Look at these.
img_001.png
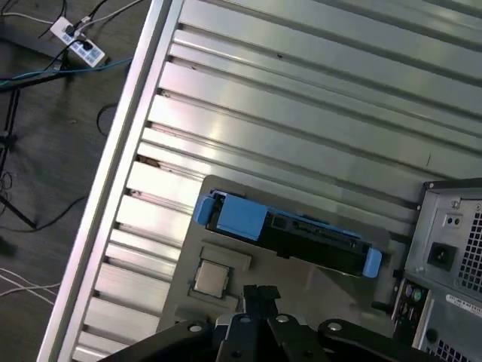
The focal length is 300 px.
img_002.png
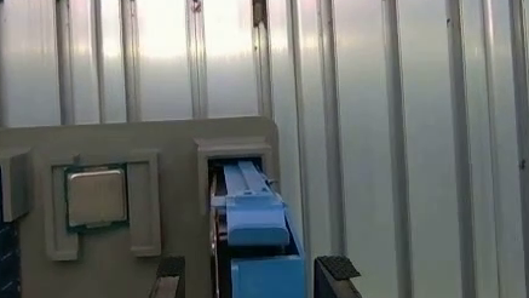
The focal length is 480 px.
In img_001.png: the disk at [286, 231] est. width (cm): 2.7
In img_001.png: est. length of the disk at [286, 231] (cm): 11.1
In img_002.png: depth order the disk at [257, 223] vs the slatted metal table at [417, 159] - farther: slatted metal table
